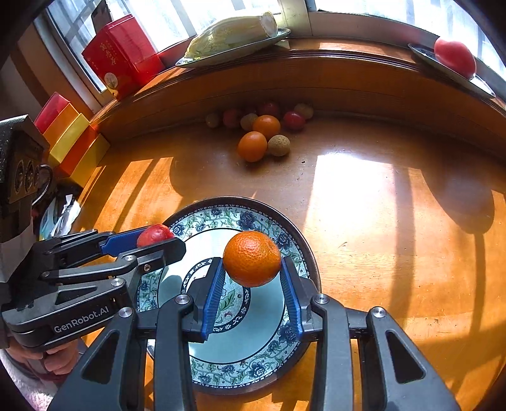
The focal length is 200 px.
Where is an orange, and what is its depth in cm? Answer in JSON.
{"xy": [252, 257], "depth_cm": 10.5}
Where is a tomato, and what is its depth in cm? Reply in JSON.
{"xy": [157, 233], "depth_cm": 13.7}
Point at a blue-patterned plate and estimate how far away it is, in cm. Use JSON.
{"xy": [252, 347], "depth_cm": 12.4}
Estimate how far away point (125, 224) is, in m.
0.241
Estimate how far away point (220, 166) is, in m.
0.236
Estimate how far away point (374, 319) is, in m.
0.060
